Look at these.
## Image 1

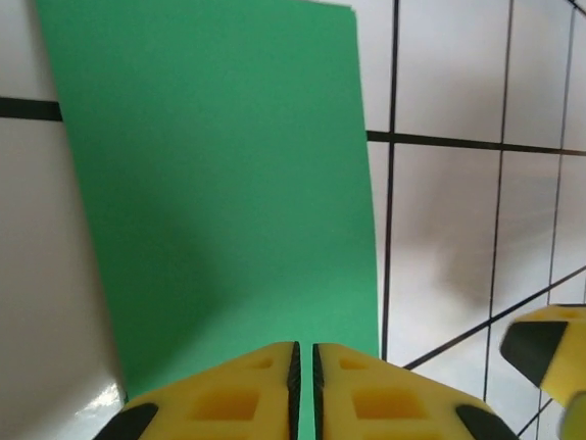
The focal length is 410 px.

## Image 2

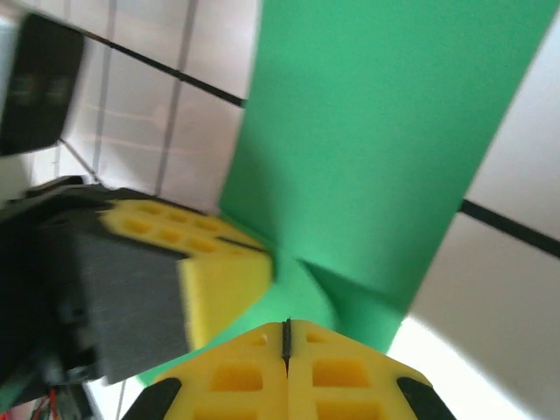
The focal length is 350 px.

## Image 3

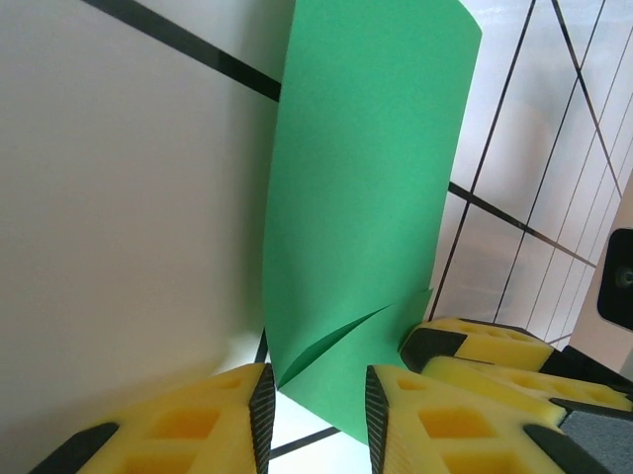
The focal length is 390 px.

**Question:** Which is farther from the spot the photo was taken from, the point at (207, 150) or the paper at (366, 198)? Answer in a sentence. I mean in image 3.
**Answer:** Of the point at (207, 150) and the paper at (366, 198), the one with the larger depth is the paper at (366, 198).

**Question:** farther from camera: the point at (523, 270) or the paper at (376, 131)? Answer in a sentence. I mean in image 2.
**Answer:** As for the point at (523, 270) and the paper at (376, 131), the farther away is the paper at (376, 131).

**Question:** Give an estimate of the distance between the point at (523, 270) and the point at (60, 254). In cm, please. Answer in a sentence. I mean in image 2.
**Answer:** The distance separating the point at (523, 270) and the point at (60, 254) is roughly 13.3 cm.

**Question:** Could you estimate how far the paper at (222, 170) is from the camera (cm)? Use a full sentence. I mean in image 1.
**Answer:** The distance between the camera and the paper at (222, 170) comes out to 10.9 cm.

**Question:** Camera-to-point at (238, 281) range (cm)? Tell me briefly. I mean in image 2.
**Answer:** The camera depth at the point at (238, 281) is 12.5 cm.

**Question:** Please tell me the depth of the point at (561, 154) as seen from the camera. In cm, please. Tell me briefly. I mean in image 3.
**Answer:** The point at (561, 154) sits 26.0 cm from the camera.

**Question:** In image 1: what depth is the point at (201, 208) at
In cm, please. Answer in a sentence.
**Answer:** Measured from the camera, the point at (201, 208) is 10.6 cm away.

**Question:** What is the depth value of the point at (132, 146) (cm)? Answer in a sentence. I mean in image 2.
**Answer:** The z-distance from the camera to the point at (132, 146) is 22.5 cm.

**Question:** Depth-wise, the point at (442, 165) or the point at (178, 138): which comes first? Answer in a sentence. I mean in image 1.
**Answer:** Checking the point at (442, 165) against the point at (178, 138), the one with less depth is the point at (178, 138).

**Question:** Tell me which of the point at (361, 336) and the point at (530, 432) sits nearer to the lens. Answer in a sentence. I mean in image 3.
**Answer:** Of the point at (361, 336) and the point at (530, 432), the camera is closer to the point at (530, 432).

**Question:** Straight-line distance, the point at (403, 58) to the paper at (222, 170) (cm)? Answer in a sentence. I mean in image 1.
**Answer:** In the real scene, the point at (403, 58) and the paper at (222, 170) are separated by 9.1 cm, point to point.

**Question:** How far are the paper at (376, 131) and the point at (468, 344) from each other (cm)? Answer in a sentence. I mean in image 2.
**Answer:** The segment joining the paper at (376, 131) and the point at (468, 344) has a length of 6.6 cm.

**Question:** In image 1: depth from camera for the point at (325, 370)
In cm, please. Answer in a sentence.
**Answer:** From where the picture was taken, the point at (325, 370) is about 7.6 cm away.

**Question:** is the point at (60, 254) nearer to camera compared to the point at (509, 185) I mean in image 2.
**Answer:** no

